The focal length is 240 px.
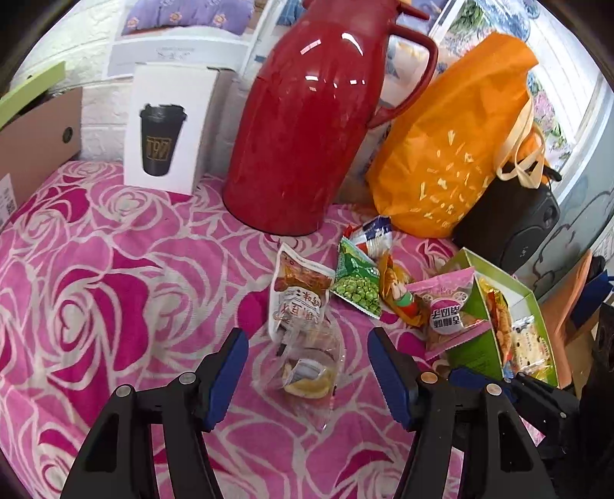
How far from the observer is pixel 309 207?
250 millimetres

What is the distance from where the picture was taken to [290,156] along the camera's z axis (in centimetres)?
20.4

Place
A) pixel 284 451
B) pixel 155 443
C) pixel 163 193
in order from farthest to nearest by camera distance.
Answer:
pixel 163 193
pixel 284 451
pixel 155 443

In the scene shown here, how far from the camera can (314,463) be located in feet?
0.391

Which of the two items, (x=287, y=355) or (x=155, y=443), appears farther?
(x=287, y=355)

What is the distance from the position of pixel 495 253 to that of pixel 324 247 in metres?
0.304

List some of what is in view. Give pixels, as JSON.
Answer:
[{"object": "clear snack packet", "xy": [307, 368]}]

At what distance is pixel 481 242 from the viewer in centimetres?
33.9

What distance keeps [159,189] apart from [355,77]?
0.236 meters

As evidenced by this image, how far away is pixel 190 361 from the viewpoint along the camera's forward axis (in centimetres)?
13.4

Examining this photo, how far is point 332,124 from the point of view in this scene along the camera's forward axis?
0.186 metres

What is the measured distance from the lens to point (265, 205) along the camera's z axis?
0.234 metres

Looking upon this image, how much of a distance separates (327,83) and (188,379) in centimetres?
22.5

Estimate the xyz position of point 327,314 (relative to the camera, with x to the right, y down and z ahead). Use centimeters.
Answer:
(1.6, 3.8, 20.1)

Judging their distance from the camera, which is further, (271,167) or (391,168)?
(391,168)

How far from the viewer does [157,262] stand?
0.164m

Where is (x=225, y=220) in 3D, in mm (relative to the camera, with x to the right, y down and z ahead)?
(-85, -50, 228)

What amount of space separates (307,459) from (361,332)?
0.119 metres
